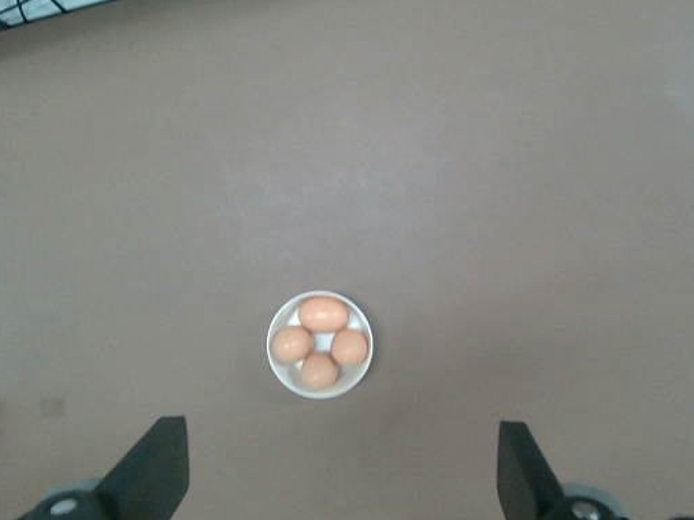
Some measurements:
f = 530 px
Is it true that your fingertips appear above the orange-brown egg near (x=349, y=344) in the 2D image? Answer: no
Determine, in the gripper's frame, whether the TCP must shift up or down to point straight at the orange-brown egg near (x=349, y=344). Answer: down
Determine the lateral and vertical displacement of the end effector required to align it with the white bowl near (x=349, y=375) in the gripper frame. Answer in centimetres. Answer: left 2.2 and down 14.4
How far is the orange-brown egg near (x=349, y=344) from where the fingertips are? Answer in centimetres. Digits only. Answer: 43.3
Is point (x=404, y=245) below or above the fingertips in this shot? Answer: above
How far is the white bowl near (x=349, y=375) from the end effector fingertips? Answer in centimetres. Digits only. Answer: 44.8
